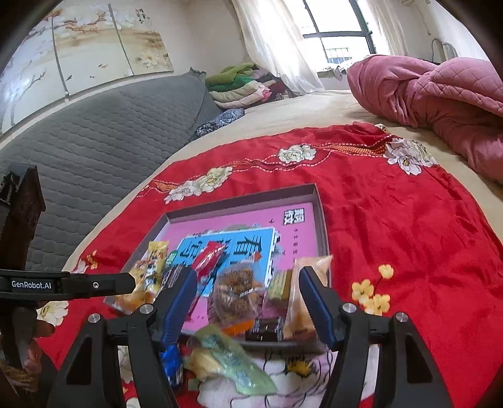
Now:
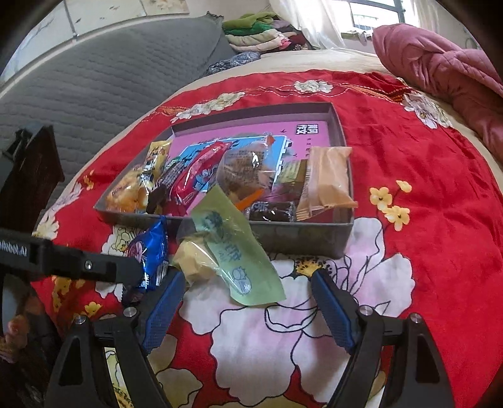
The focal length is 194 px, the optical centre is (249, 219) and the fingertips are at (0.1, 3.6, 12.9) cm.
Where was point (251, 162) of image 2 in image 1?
[242, 282]
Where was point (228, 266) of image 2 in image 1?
[232, 369]
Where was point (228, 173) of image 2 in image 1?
[223, 297]
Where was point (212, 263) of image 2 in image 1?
[218, 368]
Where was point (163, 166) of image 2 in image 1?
[164, 267]
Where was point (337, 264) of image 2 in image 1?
[321, 361]
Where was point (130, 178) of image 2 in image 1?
[135, 277]
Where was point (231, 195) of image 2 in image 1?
[227, 318]
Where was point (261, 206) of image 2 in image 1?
[253, 326]
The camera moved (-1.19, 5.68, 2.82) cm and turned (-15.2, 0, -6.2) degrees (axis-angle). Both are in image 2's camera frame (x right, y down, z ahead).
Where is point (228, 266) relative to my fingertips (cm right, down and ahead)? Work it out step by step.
Match in image 1: (232, 369)
Lens distortion: too large to triangulate
Depth ≈ 12.2 cm
Right of the camera = (x − centre x) × depth / focal length = (228 − 249) × 12.2 / 194 = -1.3 cm
Down from the camera = (y − centre y) × depth / focal length = (266 − 219) × 12.2 / 194 = 3.0 cm
From the fingertips = (right, down, depth) − fingertips = (-1.3, 3.0, 12.2) − (0.1, 3.6, 12.9) = (-1.4, -0.6, -0.7) cm
Would the fingertips close on that exact spot? yes
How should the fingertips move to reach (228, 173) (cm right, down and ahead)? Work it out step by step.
Match in image 1: (223, 297)
Lens distortion: too large to triangulate
Depth ≈ 15.0 cm
Right of the camera = (x − centre x) × depth / focal length = (228 − 249) × 15.0 / 194 = -1.6 cm
Down from the camera = (y − centre y) × depth / focal length = (173 − 219) × 15.0 / 194 = -3.6 cm
From the fingertips = (right, down, depth) − fingertips = (-1.6, -3.6, 15.0) − (0.1, 3.6, 12.9) = (-1.7, -7.2, 2.1) cm
Would the fingertips close on that exact spot? no
